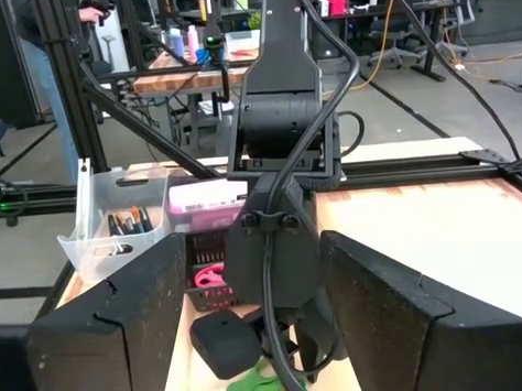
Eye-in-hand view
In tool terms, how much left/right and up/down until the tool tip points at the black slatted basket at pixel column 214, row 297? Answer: left: 1.0 inches, then down: 8.4 inches
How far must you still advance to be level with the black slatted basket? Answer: roughly 10.1 inches
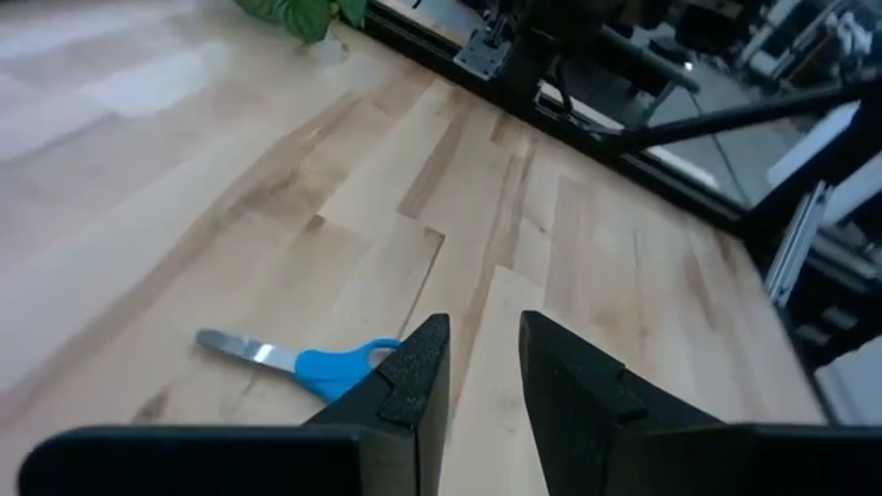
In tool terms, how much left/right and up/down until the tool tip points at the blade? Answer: left: 3.9 inches, then down: 2.6 inches
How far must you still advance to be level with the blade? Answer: roughly 3.6 inches
